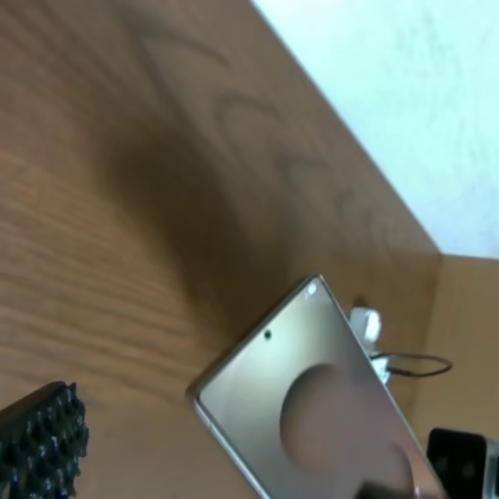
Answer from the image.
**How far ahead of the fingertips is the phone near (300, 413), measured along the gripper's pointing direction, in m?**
0.061 m.

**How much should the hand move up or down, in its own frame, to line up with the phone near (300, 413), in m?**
0.064 m down.

